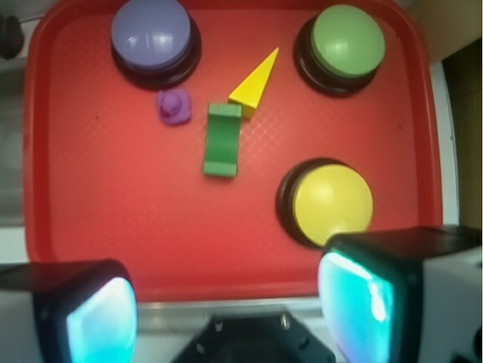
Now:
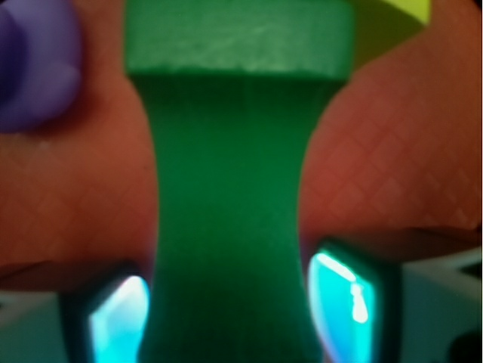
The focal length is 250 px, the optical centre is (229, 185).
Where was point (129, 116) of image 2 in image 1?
[196, 123]
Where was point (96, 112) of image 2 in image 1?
[188, 121]
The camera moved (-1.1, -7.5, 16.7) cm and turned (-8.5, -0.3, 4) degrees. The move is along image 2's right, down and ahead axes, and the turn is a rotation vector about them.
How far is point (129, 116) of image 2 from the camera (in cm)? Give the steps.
Match in image 1: (196, 123)
Lens distortion: small
Without the rotation = (196, 123) rotated by (8.5, 0.3, -4) degrees = (190, 85)
Shift in x = 190 - 129 = 61 px
Pixels from centre = 190 - 229 = -39 px
Depth = (focal length × move right - pixels from centre × move ahead) / shift = (250 × (-1.1) - (-39) × 16.7) / 61 = (-275 - (-651.3)) / 61 = 376.3 / 61 = 6.2 cm
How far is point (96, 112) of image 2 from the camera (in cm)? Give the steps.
Match in image 1: (188, 121)
Lens distortion: small
Without the rotation = (188, 121) rotated by (8.5, 0.3, -4) degrees = (181, 83)
Shift in x = 181 - 96 = 85 px
Pixels from centre = 181 - 229 = -48 px
Depth = (focal length × move right - pixels from centre × move ahead) / shift = (250 × (-1.1) - (-48) × 16.7) / 85 = (-275 - (-801.6)) / 85 = 526.6 / 85 = 6.2 cm
